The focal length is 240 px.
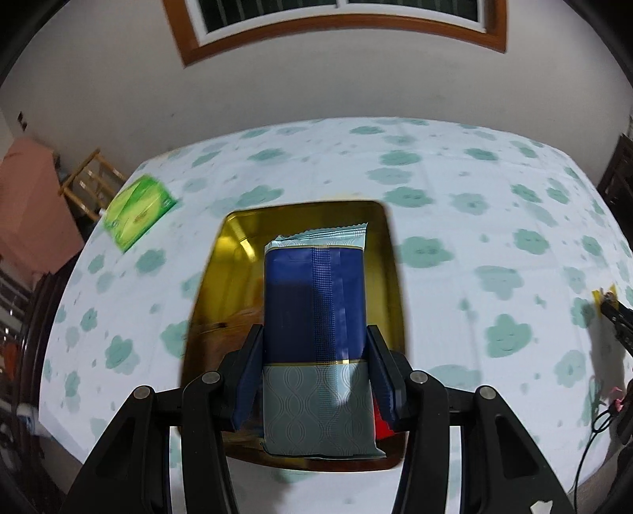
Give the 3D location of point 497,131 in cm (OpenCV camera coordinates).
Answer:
(44.8, -33.7, 40.1)

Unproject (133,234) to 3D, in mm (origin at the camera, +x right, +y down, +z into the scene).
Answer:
(-310, -58, 327)

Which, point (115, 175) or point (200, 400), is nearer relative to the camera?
point (200, 400)

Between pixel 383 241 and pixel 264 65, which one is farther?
pixel 264 65

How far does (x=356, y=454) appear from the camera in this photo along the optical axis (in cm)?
7.9

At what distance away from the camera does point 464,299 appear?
0.215m

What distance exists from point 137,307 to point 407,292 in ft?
1.111

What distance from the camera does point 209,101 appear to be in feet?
3.015

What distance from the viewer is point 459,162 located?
336mm

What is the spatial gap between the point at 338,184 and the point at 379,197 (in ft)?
0.212

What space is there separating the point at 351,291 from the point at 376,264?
0.152 m

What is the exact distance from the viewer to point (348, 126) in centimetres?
43.6

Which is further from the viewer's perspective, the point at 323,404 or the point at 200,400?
the point at 323,404

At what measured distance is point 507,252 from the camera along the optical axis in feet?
0.765

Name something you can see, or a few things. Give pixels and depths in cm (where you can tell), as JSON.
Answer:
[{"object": "blue packet", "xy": [314, 316], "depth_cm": 10.4}, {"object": "gold tin", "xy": [390, 276]}]

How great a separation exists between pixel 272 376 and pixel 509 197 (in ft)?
1.325

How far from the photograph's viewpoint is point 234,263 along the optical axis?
0.270m

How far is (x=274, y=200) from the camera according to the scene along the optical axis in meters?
0.331
